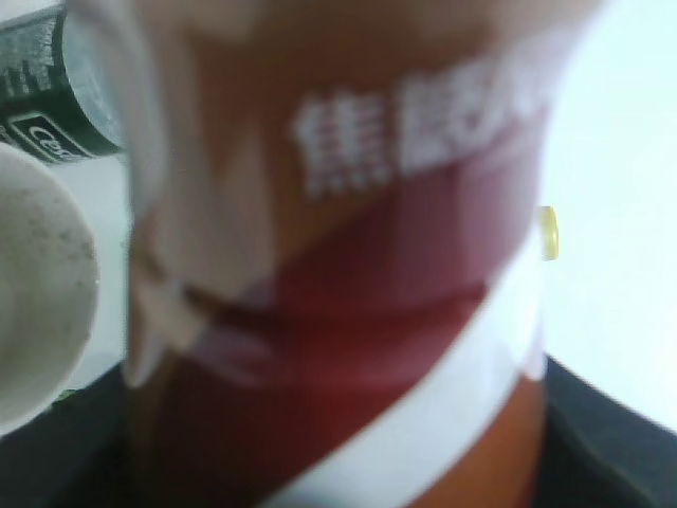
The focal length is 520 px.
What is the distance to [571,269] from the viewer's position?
1.169ft

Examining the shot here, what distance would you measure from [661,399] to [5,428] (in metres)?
0.402

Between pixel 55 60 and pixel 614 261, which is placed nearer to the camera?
pixel 55 60

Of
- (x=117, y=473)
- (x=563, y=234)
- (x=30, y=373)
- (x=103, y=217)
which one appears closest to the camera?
(x=117, y=473)

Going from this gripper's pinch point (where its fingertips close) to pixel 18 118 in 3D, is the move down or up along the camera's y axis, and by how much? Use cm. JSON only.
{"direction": "up", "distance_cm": 6.5}

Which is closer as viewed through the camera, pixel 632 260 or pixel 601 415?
pixel 601 415

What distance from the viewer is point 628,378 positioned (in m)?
0.368

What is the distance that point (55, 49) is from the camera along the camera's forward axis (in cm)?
16.4

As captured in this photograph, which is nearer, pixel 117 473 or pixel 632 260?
pixel 117 473

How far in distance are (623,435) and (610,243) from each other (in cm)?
33.2

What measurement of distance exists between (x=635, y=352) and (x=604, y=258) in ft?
0.236

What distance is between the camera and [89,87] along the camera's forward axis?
0.168 metres

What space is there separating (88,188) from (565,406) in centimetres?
26.1

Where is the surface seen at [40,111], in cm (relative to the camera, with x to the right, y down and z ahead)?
(-9.9, -4.1, 17.3)

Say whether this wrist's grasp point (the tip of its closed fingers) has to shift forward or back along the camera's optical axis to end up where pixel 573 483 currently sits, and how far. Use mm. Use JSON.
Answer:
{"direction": "back", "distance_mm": 63}

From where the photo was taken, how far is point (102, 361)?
270mm

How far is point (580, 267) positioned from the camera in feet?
1.172

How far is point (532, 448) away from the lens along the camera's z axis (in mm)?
70

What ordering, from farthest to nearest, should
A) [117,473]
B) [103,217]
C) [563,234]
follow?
[563,234], [103,217], [117,473]

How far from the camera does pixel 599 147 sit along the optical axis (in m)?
0.361

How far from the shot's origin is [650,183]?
37.4cm

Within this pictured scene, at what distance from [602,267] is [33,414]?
0.344 meters

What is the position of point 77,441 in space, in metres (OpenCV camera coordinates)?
(-0.035, 0.028, 0.070)

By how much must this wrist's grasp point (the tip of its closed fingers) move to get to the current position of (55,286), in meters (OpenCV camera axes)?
(-0.090, -0.009, 0.045)

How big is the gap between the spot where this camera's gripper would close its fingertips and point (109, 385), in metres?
0.051

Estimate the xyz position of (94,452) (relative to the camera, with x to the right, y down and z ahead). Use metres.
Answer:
(-0.031, 0.028, 0.067)

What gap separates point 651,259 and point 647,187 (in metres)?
0.051
